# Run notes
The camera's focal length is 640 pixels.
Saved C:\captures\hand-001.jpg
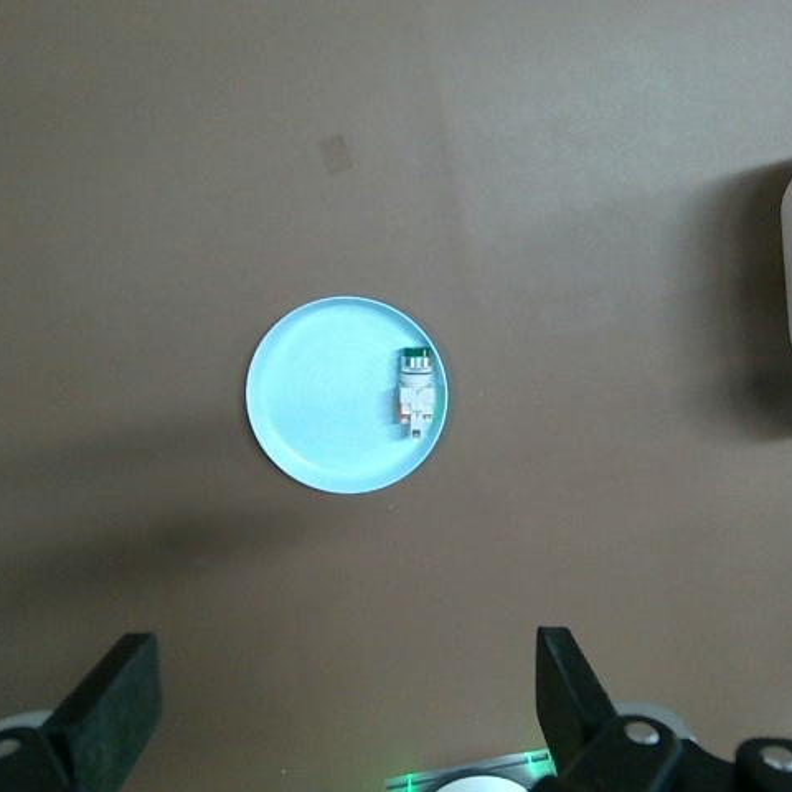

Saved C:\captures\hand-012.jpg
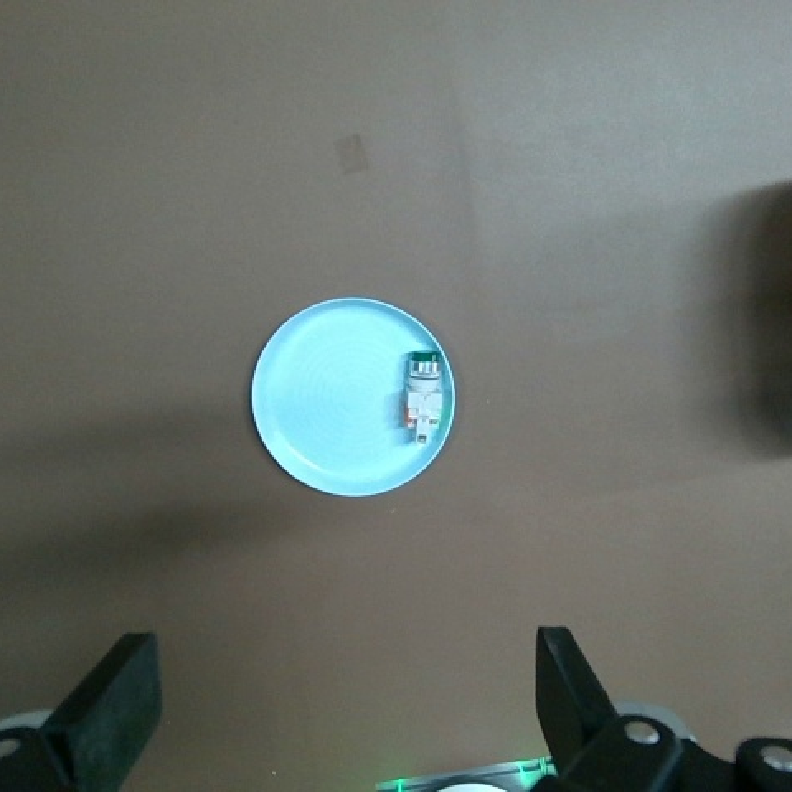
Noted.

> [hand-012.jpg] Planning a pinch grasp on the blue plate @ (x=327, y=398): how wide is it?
0.188m.
